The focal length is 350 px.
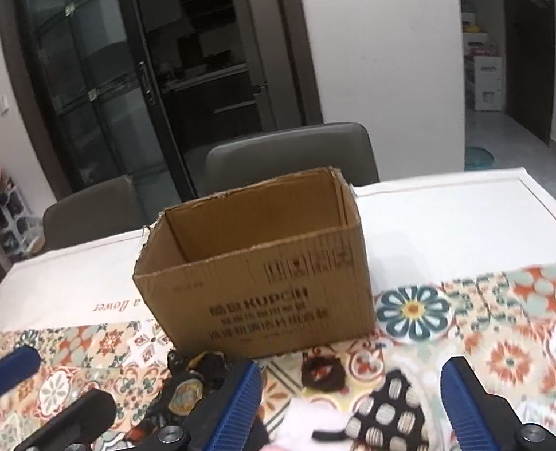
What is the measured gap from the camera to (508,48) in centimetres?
255.7

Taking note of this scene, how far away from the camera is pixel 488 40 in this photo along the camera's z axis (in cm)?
282.8

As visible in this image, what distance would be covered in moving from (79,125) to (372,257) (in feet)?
5.972

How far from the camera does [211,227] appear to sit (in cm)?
46.5

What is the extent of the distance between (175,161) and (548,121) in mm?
2674

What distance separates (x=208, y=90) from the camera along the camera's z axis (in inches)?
130.79

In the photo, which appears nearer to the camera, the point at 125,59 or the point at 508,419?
the point at 508,419

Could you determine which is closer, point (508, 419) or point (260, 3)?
point (508, 419)

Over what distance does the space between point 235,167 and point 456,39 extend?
1033 millimetres

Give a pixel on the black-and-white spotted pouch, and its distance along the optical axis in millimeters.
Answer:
(394, 418), 253 millimeters

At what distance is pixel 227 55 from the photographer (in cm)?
342.2

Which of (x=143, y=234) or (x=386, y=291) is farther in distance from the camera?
(x=143, y=234)

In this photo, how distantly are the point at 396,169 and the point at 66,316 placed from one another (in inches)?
53.38

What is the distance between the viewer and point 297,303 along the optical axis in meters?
0.347

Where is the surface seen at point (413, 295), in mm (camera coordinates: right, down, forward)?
(168, 86, 411)

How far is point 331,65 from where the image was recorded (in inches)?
50.29

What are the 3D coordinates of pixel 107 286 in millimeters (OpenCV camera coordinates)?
(-342, 107, 634)

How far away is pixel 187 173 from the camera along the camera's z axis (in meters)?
1.762
